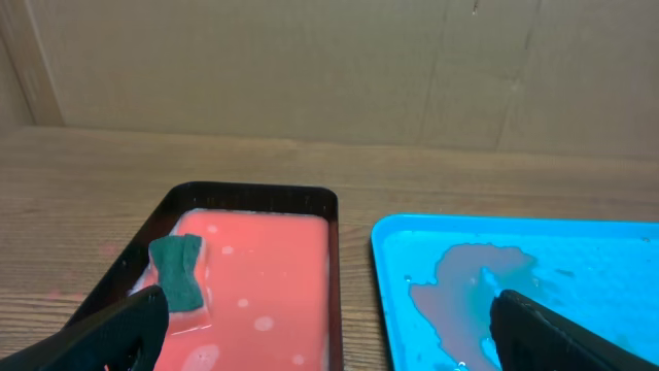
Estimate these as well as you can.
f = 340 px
### What distance along the pointing axis separates the jaws from the sponge, in millimetres?
184mm in the pointing direction.

### From the wrist camera view, is the sponge on the gripper's left side? Yes or no?
Yes.

### Relative to where the hand is now, is the turquoise tray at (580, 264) left or right?
The answer is right.

### Would the gripper still be short of the turquoise tray after advancing 310mm in the direction it points? Yes or no?
No.

